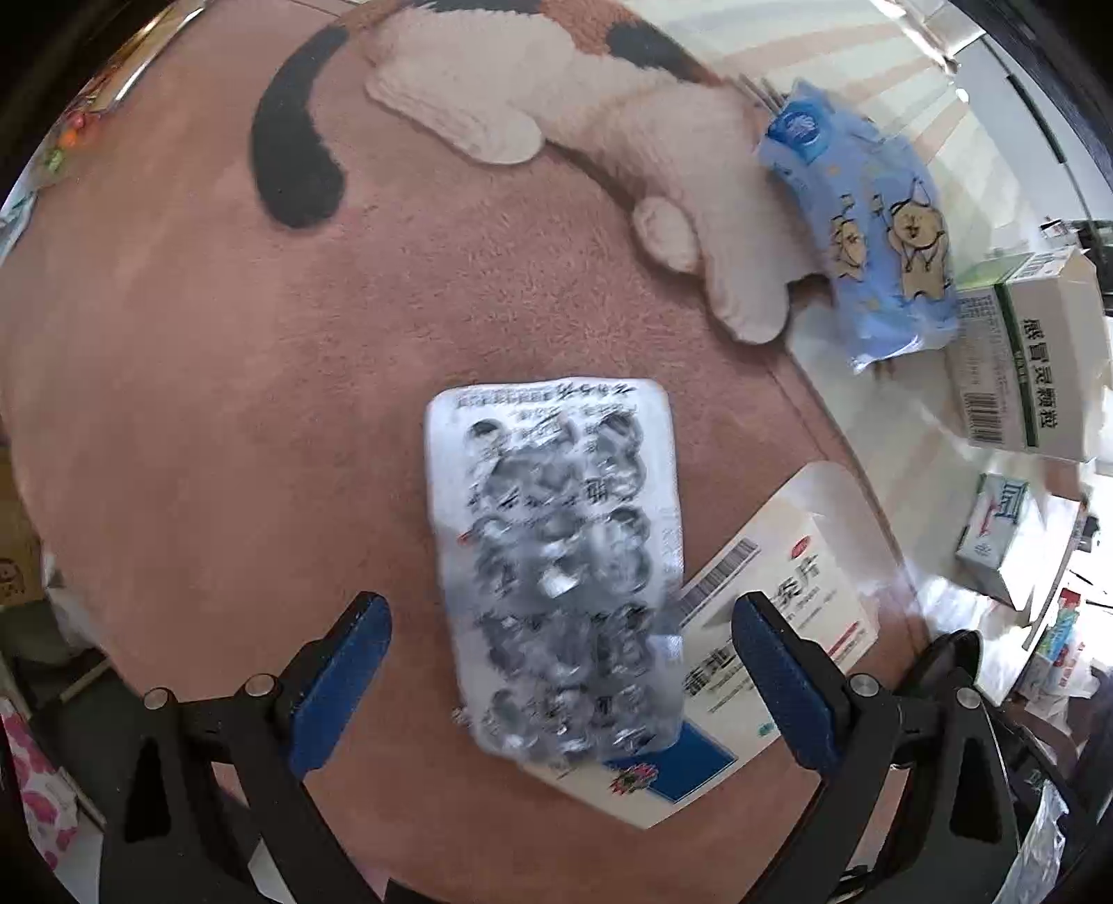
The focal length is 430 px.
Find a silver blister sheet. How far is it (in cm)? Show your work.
Position in the image: (557, 556)
Edge pixels: (440, 584), (682, 563)
Span in the image = √((682 - 440)² + (584 - 563)²) = 243 px
Actual span ≈ 7.3 cm
Depth = focal length × actual span / span in the image = 430 × 7.3 / 243 = 12.9 cm
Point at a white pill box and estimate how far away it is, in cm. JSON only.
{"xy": [814, 608], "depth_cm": 13.6}
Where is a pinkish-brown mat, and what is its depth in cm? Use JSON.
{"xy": [209, 390], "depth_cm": 10.2}
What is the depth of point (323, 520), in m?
0.11
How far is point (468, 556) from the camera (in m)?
0.12
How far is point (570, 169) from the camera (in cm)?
11.3
